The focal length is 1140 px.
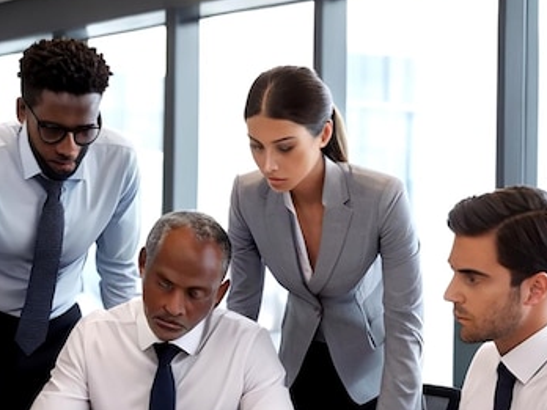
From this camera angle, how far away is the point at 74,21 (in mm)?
6976

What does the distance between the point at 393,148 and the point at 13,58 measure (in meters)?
3.46

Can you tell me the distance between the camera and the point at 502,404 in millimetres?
2222

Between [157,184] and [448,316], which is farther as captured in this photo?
[157,184]

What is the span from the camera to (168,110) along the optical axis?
252 inches

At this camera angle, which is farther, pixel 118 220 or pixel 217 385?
pixel 118 220

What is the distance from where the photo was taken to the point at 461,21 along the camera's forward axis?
544 cm

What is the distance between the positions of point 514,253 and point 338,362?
83 centimetres

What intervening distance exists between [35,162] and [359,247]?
2.98 feet

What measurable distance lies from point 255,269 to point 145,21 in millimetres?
3911

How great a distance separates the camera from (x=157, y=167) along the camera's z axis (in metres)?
6.93

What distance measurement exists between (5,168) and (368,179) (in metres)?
0.99

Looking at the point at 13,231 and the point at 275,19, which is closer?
the point at 13,231

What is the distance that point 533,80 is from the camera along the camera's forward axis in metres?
5.06

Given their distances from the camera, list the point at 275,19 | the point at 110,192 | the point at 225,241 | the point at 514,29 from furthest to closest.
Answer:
1. the point at 275,19
2. the point at 514,29
3. the point at 110,192
4. the point at 225,241

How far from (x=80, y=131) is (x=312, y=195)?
61cm

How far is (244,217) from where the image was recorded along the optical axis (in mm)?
3041

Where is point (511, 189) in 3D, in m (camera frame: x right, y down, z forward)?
(0.47, -0.03, 2.29)

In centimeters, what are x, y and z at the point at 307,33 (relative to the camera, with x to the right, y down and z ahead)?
(17, -89, 598)

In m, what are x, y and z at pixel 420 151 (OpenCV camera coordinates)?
(0.72, -0.26, 5.63)

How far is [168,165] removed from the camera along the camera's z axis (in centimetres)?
641

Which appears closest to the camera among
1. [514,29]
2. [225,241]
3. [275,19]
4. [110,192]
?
[225,241]

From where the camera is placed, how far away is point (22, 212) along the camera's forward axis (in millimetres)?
3125
